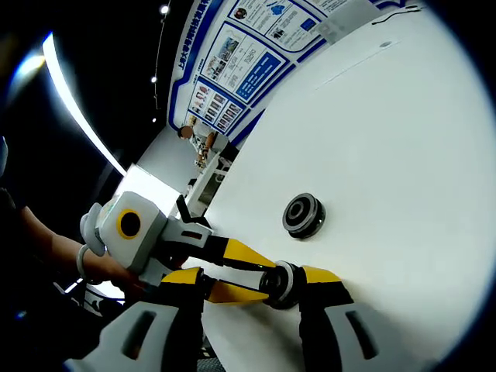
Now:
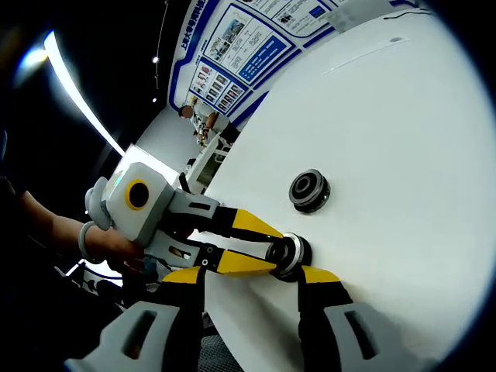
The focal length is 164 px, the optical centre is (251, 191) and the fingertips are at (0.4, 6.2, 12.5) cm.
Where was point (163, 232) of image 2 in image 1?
[156, 259]
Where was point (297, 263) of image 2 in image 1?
[290, 291]
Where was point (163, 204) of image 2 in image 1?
[155, 233]
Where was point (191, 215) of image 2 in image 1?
[184, 244]
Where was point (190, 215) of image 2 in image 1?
[182, 244]
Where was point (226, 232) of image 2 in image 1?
[219, 261]
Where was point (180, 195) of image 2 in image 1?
[173, 223]
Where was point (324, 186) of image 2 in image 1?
[318, 210]
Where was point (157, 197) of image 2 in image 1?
[149, 226]
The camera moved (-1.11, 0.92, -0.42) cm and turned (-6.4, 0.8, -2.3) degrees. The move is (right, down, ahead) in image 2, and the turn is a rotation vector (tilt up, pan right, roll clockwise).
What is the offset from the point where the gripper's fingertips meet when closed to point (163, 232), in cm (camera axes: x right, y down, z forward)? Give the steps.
Same point in image 1: (156, 259)
Lens distortion: too large to triangulate
Estimated depth ~ 14.5 cm
Right of the camera ~ -8.9 cm
Down from the camera ~ 4.1 cm
From the fingertips = (right, down, depth) - fingertips = (-8.9, 4.1, 14.5) - (0.4, 6.2, 12.5) = (-9.3, -2.1, 2.0) cm
Between the fingers? no
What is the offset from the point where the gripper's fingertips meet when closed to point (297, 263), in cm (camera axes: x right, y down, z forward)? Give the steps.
Same point in image 1: (290, 291)
Lens distortion: noticeable, but triangulation still works here
Corrected for the turn = (290, 291) rotated by (6.4, -0.8, 2.3) degrees = (282, 268)
Disparity in x = 282 - 297 = -15 px
Pixels from centre = 282 - 251 = 31 px
Depth = (focal length * move right - pixels from centre * move ahead) / disparity = (164 * (-1.11) - 31 * (-0.42)) / (-15) = (-182.04 - (-13.02)) / (-15) = -169.02 / (-15) = 11.3 cm
Right of the camera ~ 3.5 cm
Down from the camera ~ 5.4 cm
From the fingertips = (right, down, depth) - fingertips = (3.5, 5.4, 11.3) - (0.4, 6.2, 12.5) = (3.1, -0.8, -1.2) cm
Between the fingers? maybe
